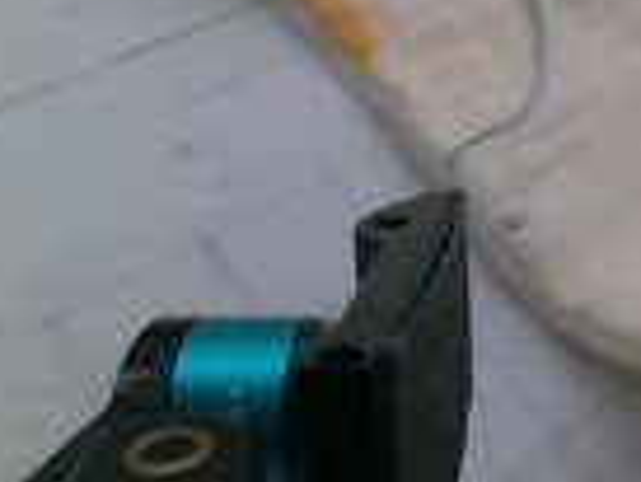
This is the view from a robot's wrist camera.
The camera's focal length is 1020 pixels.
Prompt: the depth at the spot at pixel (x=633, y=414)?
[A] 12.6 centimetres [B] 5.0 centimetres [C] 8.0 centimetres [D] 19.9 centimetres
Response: [A]

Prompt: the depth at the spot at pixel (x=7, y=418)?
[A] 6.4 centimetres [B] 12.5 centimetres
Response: [B]

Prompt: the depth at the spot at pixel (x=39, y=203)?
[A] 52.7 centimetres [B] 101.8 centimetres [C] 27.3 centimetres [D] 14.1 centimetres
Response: [D]

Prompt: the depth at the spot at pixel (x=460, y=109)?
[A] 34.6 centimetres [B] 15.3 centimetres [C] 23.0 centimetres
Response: [B]

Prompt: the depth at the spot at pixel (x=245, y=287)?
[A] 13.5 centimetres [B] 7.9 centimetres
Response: [A]

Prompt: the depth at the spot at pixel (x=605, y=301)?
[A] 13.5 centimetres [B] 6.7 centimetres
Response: [A]

